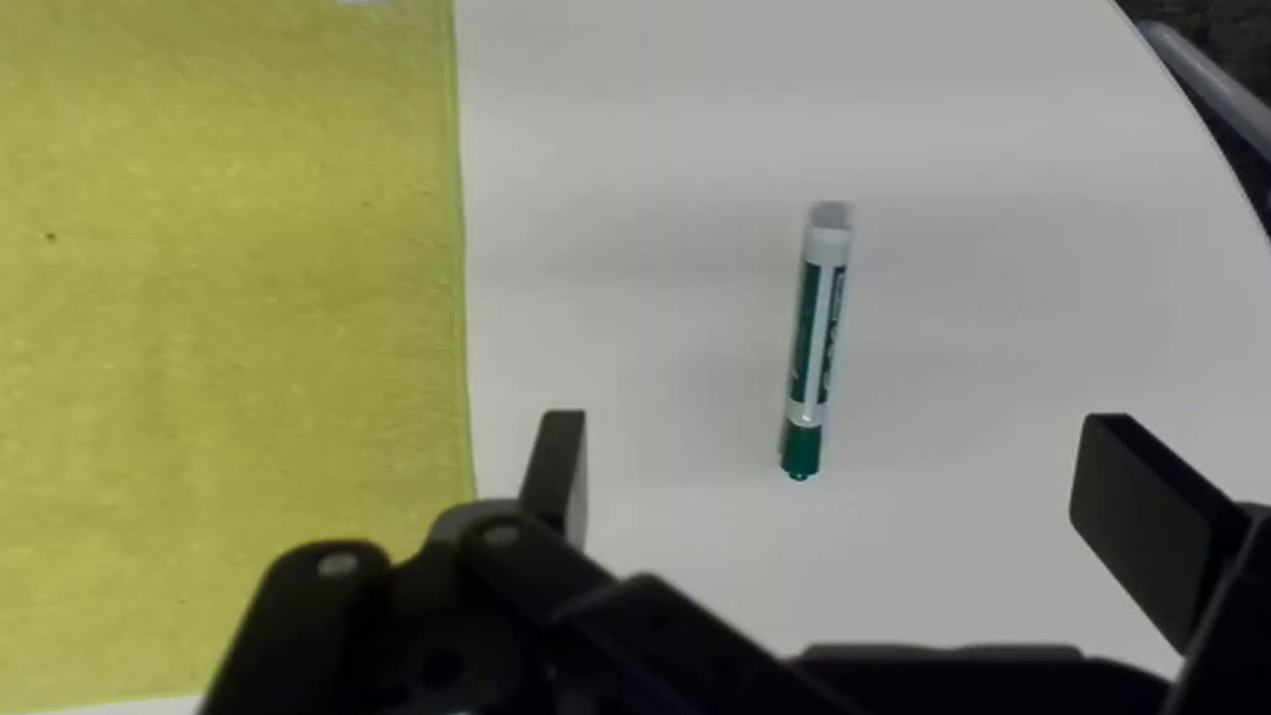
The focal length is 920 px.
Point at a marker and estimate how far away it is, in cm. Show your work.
Pixel: (815, 343)
Edge pixels: (793, 478), (832, 201)
Size in pixels = √((832 - 793)² + (478 - 201)²) = 280 px
Physical size ≈ 13.4 cm
Depth = focal length × physical size / size in pixels = 920 × 13.4 / 280 = 44.0 cm
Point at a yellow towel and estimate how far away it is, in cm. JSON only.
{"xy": [169, 298], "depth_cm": 38.0}
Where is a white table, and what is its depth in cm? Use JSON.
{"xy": [1020, 263], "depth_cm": 42.1}
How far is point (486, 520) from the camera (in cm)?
11.6
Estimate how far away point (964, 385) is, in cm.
43.9
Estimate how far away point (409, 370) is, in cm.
40.3
